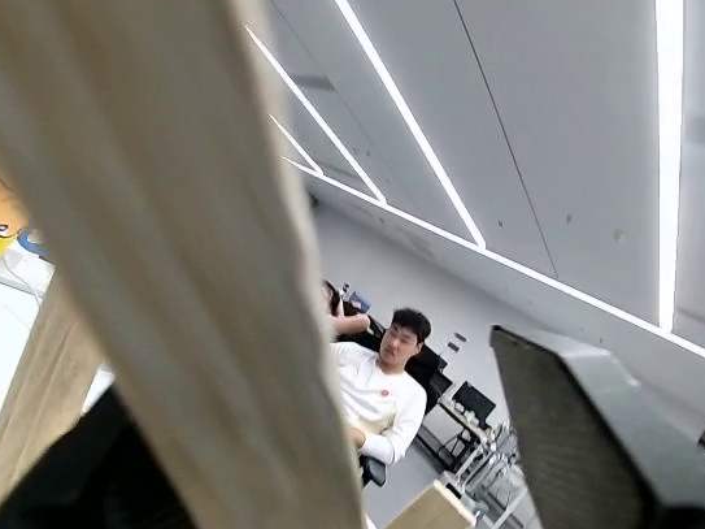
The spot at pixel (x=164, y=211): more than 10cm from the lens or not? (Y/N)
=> N
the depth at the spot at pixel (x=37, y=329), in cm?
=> 19.7
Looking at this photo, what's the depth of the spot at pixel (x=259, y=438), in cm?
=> 5.8
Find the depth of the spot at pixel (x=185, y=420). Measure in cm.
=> 5.4
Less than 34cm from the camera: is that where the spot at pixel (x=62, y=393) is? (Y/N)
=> Y
